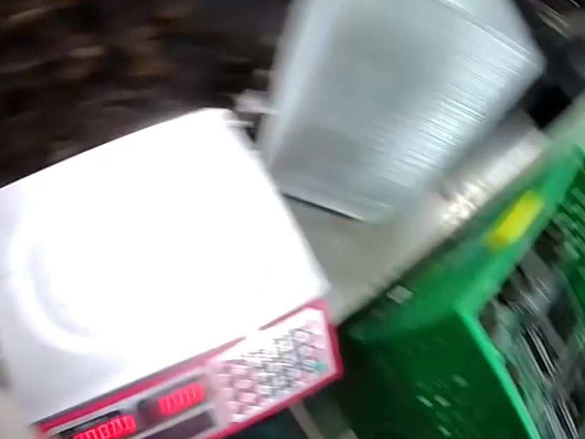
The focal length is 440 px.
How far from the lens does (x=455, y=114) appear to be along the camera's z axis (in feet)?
1.301

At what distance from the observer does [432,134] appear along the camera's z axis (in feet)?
1.404

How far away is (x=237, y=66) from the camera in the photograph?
23.38 inches

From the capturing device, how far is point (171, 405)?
1.190ft

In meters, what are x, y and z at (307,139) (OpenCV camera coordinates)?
(0.020, -0.095, 0.516)

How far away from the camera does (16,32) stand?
36.9cm

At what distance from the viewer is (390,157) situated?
1.564ft

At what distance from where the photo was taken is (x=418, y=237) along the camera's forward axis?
2.119 feet

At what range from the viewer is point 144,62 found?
487 mm

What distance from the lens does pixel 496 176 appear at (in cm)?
72.0

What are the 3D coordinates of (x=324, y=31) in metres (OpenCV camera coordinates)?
(0.041, -0.193, 0.422)
